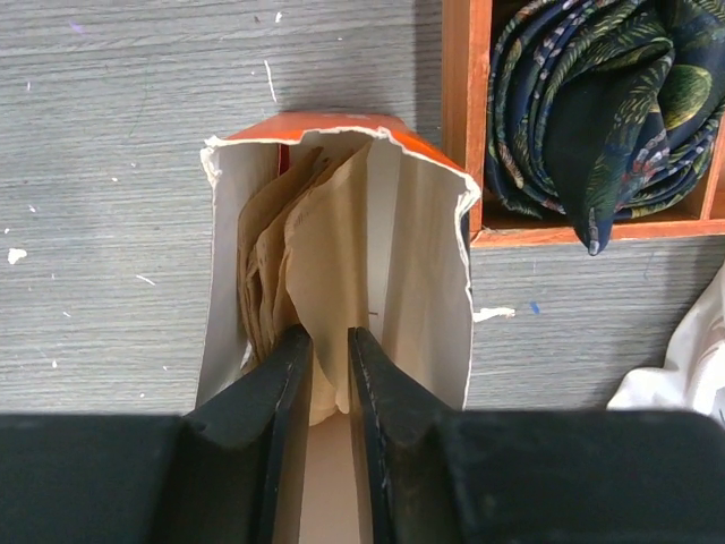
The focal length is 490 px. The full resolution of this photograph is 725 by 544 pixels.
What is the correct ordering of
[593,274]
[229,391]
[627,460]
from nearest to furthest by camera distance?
[627,460] → [229,391] → [593,274]

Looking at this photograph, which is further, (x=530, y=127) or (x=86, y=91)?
(x=86, y=91)

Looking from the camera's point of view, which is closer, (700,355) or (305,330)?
(305,330)

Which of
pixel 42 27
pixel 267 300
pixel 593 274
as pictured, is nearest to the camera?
pixel 267 300

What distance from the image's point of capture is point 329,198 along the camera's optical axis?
0.449ft

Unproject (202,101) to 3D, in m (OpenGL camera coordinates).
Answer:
(-0.070, 0.074, -0.211)

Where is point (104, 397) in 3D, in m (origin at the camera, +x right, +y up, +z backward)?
(-0.145, -0.070, -0.265)

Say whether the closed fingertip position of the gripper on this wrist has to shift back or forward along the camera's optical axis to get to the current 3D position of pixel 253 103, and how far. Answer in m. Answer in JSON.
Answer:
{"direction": "forward", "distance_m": 0.063}

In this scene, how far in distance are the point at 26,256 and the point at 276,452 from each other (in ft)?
0.749

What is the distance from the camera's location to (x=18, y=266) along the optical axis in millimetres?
236

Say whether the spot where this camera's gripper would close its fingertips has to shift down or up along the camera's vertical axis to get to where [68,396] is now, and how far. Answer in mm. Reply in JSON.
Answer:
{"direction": "down", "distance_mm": 50}

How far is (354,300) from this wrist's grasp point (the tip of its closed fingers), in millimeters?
14

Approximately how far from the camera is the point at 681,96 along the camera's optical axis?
15.1 cm

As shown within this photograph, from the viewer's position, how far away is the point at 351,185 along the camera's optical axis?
0.480 ft

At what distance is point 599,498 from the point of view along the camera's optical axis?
0.031 m

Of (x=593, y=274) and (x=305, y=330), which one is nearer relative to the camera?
(x=305, y=330)

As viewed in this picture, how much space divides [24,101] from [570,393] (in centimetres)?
30.5

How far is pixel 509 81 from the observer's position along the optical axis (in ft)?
0.550

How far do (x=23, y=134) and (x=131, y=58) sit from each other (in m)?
0.063

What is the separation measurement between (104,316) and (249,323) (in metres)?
0.164

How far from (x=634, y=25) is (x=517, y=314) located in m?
0.139

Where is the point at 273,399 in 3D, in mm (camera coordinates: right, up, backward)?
(-16, -23, -88)

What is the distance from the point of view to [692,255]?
242 mm

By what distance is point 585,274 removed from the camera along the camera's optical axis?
0.805 feet

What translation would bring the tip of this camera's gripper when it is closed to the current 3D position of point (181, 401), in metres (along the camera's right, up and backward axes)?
(-0.090, -0.053, -0.119)

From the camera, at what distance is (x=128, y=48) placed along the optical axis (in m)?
0.202

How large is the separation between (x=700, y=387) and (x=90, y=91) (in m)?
0.302
